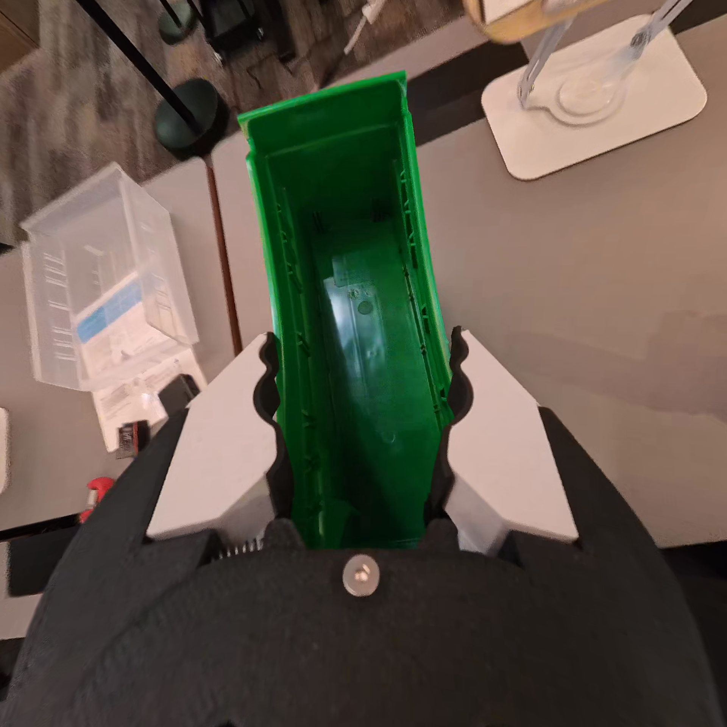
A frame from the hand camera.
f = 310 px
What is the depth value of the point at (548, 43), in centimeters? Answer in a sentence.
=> The estimated depth of the point at (548, 43) from the camera is 32.6 cm.
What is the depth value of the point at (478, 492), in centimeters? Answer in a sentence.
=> The estimated depth of the point at (478, 492) from the camera is 6.5 cm.
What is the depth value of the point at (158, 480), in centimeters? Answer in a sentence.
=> The estimated depth of the point at (158, 480) from the camera is 6.8 cm.
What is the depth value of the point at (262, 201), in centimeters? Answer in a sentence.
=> The estimated depth of the point at (262, 201) from the camera is 17.8 cm.
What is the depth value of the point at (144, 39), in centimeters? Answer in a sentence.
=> The estimated depth of the point at (144, 39) from the camera is 173.3 cm.
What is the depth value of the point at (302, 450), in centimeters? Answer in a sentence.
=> The estimated depth of the point at (302, 450) from the camera is 16.4 cm.
